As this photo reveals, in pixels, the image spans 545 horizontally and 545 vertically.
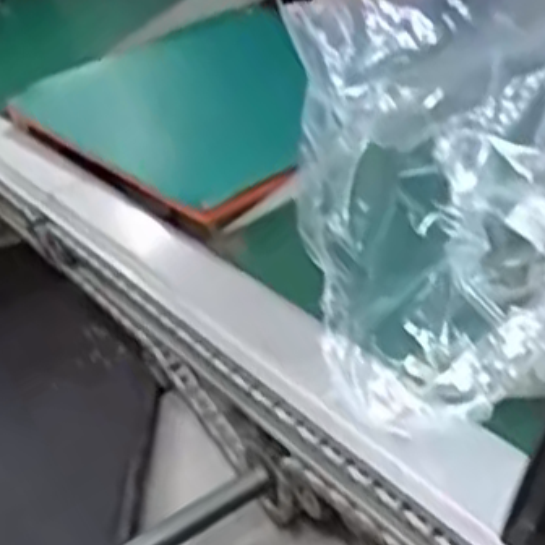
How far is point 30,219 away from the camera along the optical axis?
802 millimetres

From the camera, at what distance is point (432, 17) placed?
0.489 meters

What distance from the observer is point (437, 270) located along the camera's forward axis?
0.489 metres

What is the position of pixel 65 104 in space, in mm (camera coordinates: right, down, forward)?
(-197, -159, 1004)

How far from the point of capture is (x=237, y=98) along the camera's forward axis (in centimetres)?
114.9

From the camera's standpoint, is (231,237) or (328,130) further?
(231,237)

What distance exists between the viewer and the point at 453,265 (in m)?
0.490

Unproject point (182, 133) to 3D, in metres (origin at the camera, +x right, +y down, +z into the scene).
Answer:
(-0.099, -0.152, 1.149)

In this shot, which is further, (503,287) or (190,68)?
(190,68)

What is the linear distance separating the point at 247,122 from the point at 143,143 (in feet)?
0.426

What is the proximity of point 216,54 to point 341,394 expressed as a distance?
69.2 cm

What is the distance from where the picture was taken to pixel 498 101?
41.3 cm

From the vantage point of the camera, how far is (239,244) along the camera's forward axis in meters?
0.641

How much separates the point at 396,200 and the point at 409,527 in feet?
0.517

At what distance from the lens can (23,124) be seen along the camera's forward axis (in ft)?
2.999

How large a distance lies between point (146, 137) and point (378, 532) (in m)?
0.742

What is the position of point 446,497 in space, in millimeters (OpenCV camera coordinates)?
(69, 89, 395)

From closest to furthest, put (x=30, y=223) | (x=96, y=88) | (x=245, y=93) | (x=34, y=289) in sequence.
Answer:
(x=30, y=223), (x=34, y=289), (x=96, y=88), (x=245, y=93)

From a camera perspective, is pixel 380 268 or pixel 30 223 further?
pixel 30 223

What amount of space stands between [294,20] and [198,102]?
2.103 feet

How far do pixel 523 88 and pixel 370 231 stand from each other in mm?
104

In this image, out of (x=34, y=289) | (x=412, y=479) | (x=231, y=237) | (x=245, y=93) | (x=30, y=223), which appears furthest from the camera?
(x=245, y=93)

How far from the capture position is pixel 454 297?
0.480 metres
